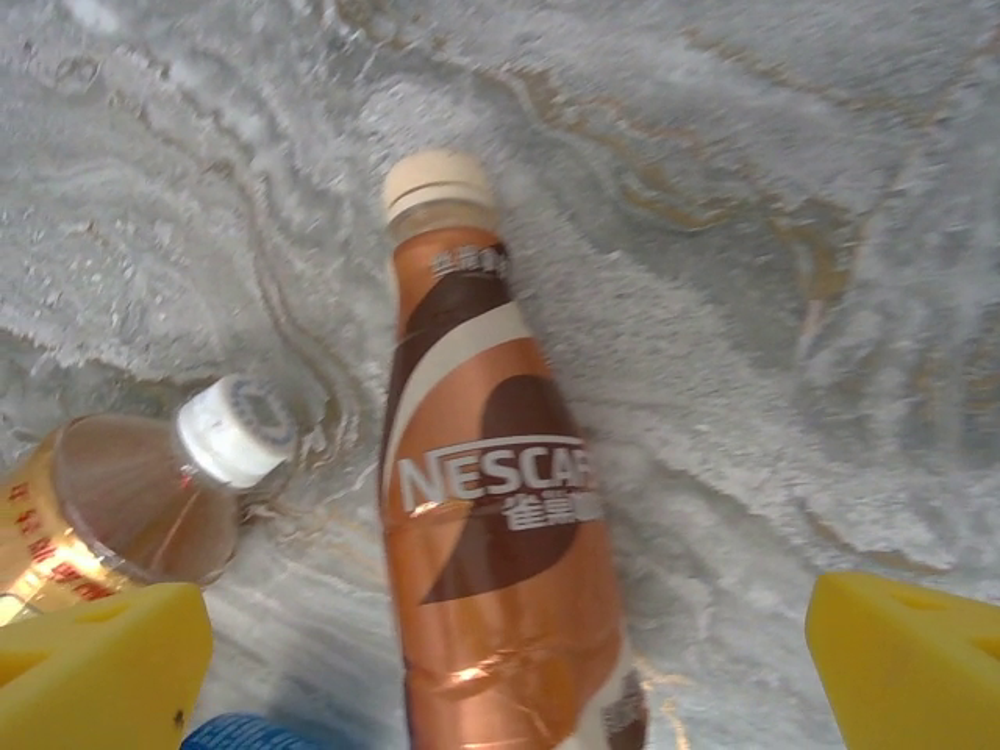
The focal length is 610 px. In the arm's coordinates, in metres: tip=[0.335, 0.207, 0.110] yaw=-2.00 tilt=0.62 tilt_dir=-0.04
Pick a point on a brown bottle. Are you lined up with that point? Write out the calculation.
Brown bottle: at (492, 532)
Spot straight below the gripper: (553, 564)
Gap right in the image ≈ -0.012 m
Gap up in the image ≈ 0.007 m
Image right, in the arm's axes = (cos(yaw), sin(yaw)) = (cos(-2.00), sin(-2.00)) = (-0.416, -0.909)
Image up, in the arm's axes = (-sin(yaw), cos(yaw)) = (0.909, -0.416)
Move = gap right × image right + gap up × image up = -0.012 × (-0.416, -0.909) + 0.007 × (0.909, -0.416) = (0.011, 0.008) m
New position = tip + move = (0.335, 0.207) + (0.011, 0.008) = (0.346, 0.215) m
Length of the move = √(0.011² + 0.008²) = 0.014 m
Lined up (within 0.02 m)? 0.014 < 0.02, so yes
